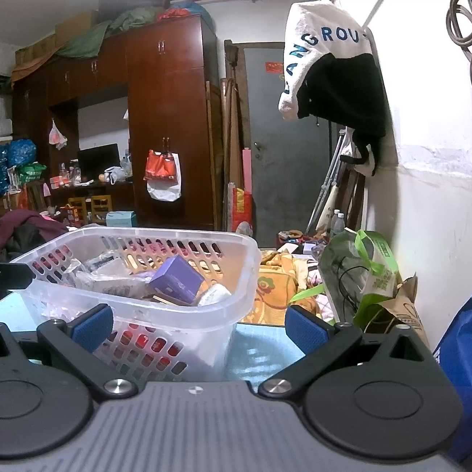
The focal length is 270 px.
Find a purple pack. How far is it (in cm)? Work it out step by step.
Location: (175, 279)
Edge pixels: (159, 268), (197, 292)
Span in the image = √((197 - 159)² + (292 - 268)²) = 45 px
Real span ≈ 5.4 cm
Distance from the camera = focal length × real span / span in the image = 270 × 5.4 / 45 = 32.4 cm
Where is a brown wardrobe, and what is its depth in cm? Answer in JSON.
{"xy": [163, 64], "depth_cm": 208.4}
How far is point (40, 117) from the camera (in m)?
2.616
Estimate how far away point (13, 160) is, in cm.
251.0
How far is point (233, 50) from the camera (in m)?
2.317
